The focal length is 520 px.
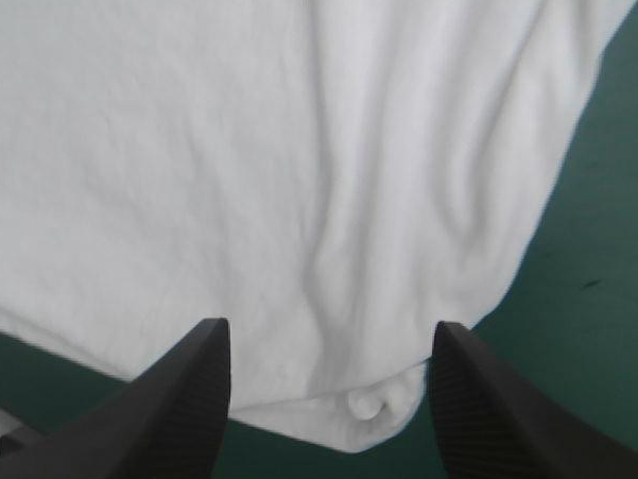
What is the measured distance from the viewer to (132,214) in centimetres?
23.9

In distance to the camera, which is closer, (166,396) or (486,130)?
(166,396)

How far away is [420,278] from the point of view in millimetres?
206

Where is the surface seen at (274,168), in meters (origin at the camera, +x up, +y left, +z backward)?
(0.029, 0.018, -0.214)

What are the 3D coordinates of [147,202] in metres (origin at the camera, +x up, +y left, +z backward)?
(0.017, 0.077, -0.236)

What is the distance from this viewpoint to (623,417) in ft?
0.659

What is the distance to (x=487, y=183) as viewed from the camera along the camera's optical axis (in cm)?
19.2

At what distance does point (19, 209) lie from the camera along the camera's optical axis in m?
0.256

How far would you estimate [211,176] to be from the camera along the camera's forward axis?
223mm

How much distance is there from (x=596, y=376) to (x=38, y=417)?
0.262 metres

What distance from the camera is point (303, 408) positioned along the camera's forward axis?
0.768 ft

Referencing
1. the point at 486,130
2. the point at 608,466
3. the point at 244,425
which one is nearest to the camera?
the point at 608,466

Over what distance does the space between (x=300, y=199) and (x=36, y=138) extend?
0.428ft

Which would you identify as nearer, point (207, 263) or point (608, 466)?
point (608, 466)

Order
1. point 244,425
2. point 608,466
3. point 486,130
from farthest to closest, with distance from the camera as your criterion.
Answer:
point 244,425 > point 486,130 > point 608,466

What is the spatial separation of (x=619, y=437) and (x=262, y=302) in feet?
0.488

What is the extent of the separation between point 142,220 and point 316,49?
0.357ft

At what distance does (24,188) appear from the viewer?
0.830 ft

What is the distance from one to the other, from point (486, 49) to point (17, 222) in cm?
22.6

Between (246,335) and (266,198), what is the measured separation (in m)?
0.063

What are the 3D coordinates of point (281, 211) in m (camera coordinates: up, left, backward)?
(0.012, 0.015, -0.218)

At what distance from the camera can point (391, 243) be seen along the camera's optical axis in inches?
8.07
